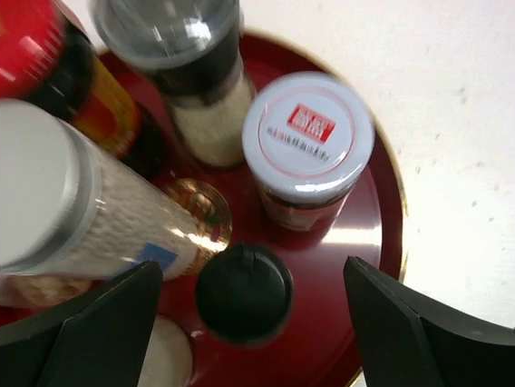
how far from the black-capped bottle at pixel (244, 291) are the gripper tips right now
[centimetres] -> 1.3 centimetres
